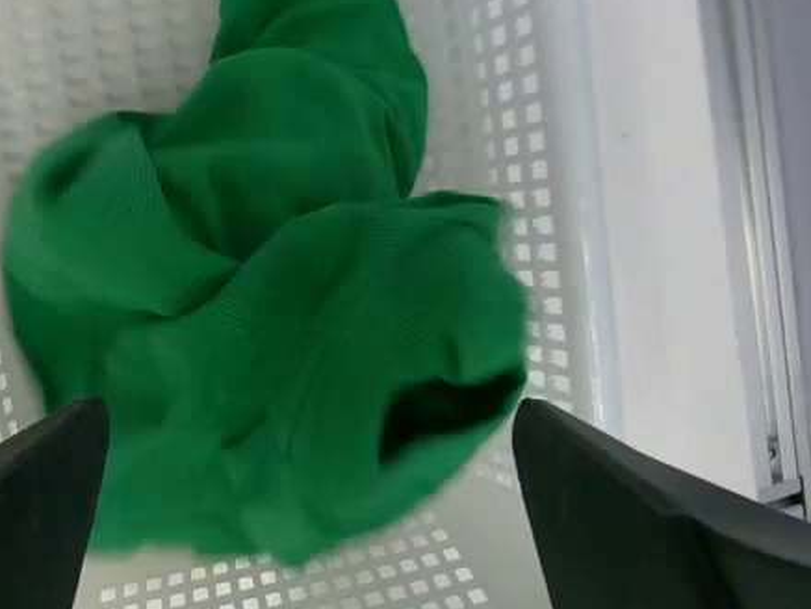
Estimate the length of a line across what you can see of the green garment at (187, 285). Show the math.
True size ~ 18.8 cm
Endpoints: (32, 365), (418, 166)
Size in pixels = sqrt((418 - 32)**2 + (365 - 166)**2) = 434 px
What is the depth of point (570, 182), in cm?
25.8
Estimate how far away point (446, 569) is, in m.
0.320
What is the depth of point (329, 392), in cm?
25.4
